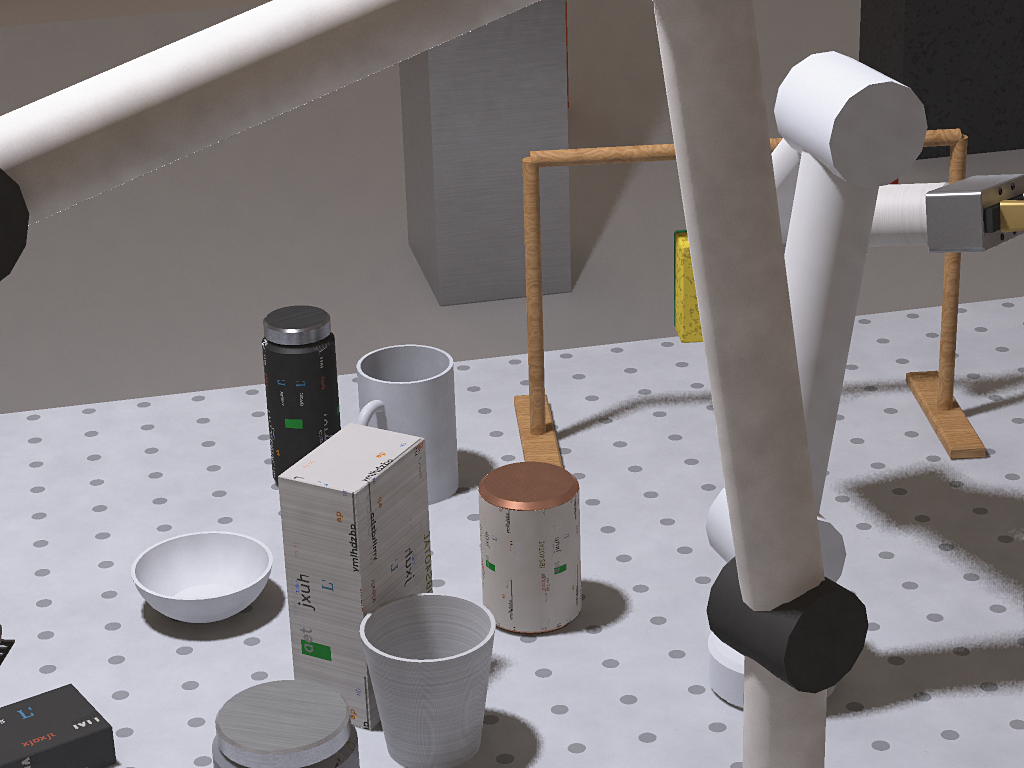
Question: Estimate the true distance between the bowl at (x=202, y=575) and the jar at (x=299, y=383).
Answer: roughly 0.19 meters

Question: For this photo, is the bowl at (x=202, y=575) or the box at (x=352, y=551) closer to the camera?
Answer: the box

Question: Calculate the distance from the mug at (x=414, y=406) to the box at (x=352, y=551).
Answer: roughly 0.34 meters

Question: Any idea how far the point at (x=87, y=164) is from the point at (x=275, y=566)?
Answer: roughly 0.79 meters

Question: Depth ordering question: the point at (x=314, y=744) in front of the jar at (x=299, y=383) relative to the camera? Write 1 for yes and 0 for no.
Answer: 1

